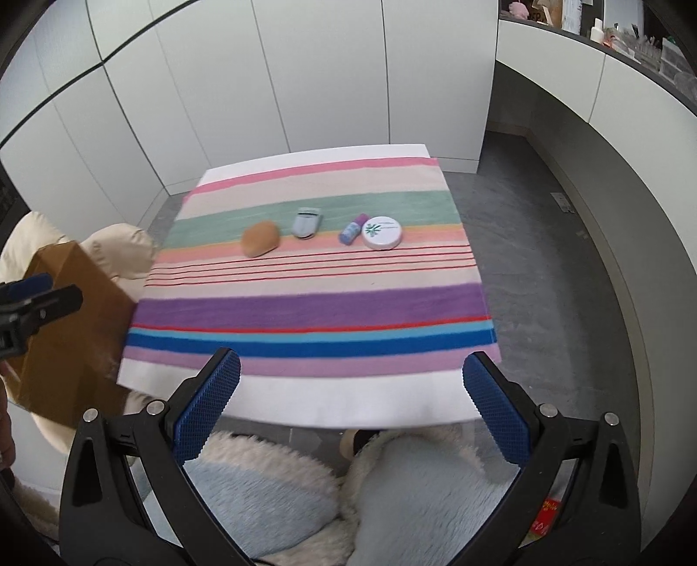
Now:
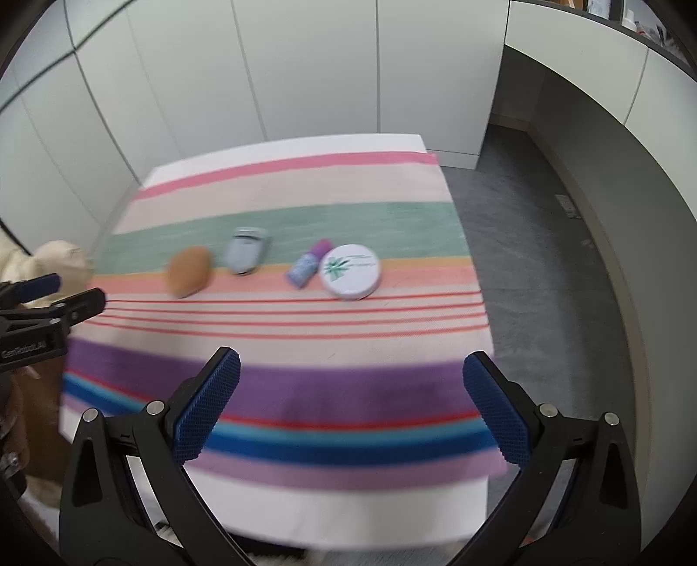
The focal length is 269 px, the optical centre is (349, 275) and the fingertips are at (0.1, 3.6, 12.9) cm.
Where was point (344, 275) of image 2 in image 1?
[378, 234]
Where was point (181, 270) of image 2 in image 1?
[253, 238]
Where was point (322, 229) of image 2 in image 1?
[359, 209]
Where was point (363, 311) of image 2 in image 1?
[392, 256]
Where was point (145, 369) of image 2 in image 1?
[226, 309]
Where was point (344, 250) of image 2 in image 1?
[377, 220]
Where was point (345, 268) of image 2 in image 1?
[379, 229]
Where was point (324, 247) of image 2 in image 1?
[363, 218]
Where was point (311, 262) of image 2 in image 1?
[355, 227]
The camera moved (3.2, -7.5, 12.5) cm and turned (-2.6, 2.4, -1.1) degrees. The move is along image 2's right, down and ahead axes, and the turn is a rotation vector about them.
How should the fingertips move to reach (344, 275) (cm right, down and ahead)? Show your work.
Same point in image 1: (378, 234)
Lens distortion: small
With the camera's turn undone = (378, 234) rotated by (2.6, -2.4, 1.1) degrees = (368, 222)
Shift in y = 222 - 275 = -53 px
Pixels from centre = 222 - 275 = -53 px
Depth = (focal length · move down - pixels from centre · move ahead) / shift = (269 · (-7.5) - (-53) · 12.5) / (-53) = (-2017.5 - (-662.5)) / (-53) = -1355 / (-53) = 25.6 cm
Right of the camera = (x - centre x) · depth / focal length = (344 - 349) · 25.6 / 269 = -0.5 cm
Down from the camera = (y - centre y) · depth / focal length = (275 - 275) · 25.6 / 269 = 0.0 cm
Offset = (right, down, depth) - fingertips = (-0.5, 0.0, 25.6) - (0.1, 3.6, 12.9) = (-0.6, -3.6, 12.7) cm
Would closing now pinch that exact spot? no
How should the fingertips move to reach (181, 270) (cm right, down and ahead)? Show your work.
Same point in image 1: (253, 238)
Lens distortion: too large to triangulate
Estimated depth ≈ 26.3 cm
Right of the camera ≈ -19.2 cm
Down from the camera ≈ -0.5 cm
Offset = (right, down, depth) - fingertips = (-19.2, -0.5, 26.3) - (0.1, 3.6, 12.9) = (-19.3, -4.1, 13.4) cm
Would closing now pinch that exact spot? no
